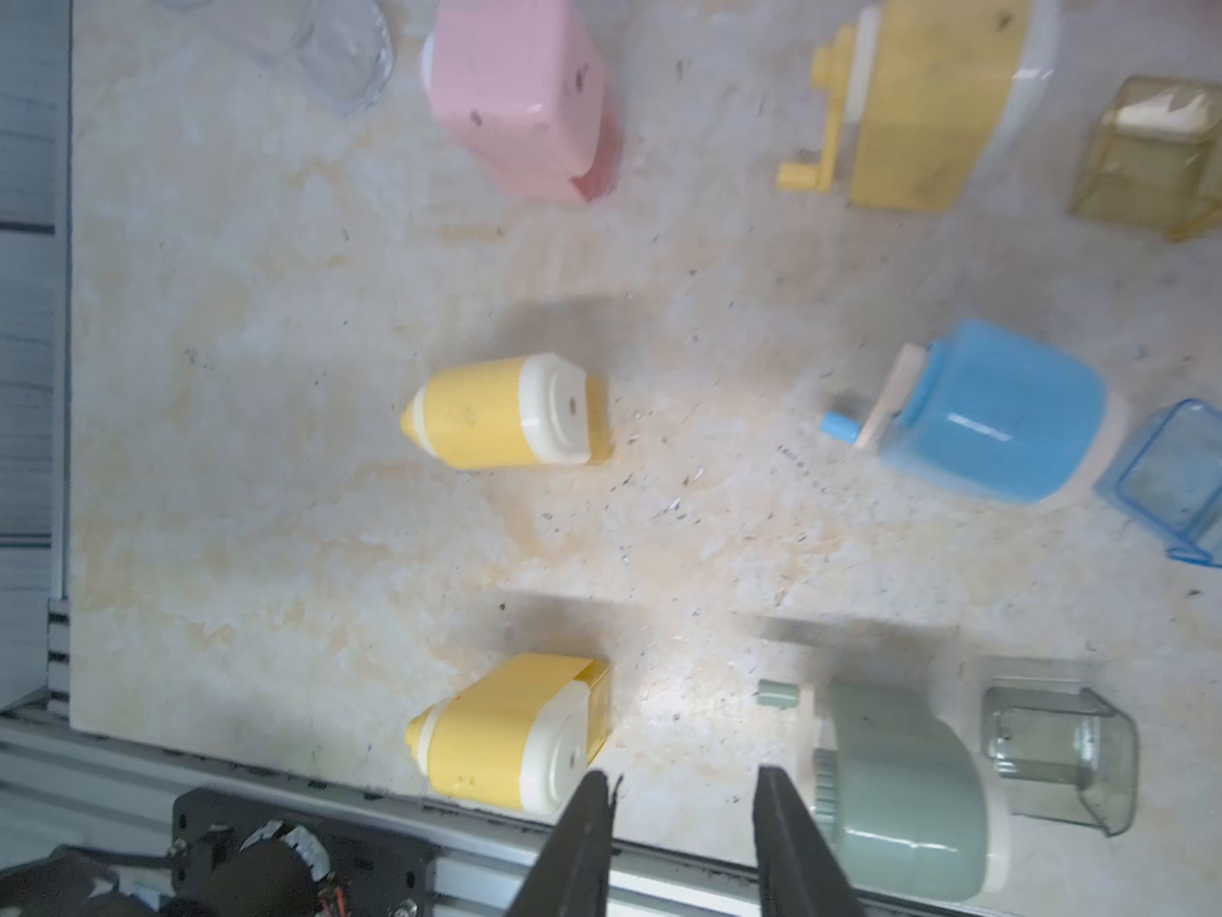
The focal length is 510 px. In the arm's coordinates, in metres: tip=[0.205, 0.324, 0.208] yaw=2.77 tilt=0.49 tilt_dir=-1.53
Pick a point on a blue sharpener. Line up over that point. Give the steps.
Blue sharpener: at (997, 414)
Where the gripper would land: (764, 567)
Error right in the picture: about 0.090 m
Error up in the picture: about 0.072 m
Picture right, in the arm's axes = (cos(yaw), sin(yaw)) = (cos(2.77), sin(2.77)) = (-0.932, 0.363)
Picture up, in the arm's axes = (-sin(yaw), cos(yaw)) = (-0.363, -0.932)
Move = error right * picture right + error up * picture up = 0.090 * (-0.932, 0.363) + 0.072 * (-0.363, -0.932) = (-0.110, -0.034) m
Target = tip + move = (0.205, 0.324) + (-0.110, -0.034) = (0.095, 0.290) m
Distance to move = sqrt((-0.110)^2 + (-0.034)^2) = 0.115 m
Lined up to begin with (within 0.02 m)? 0.115 >= 0.02, so no
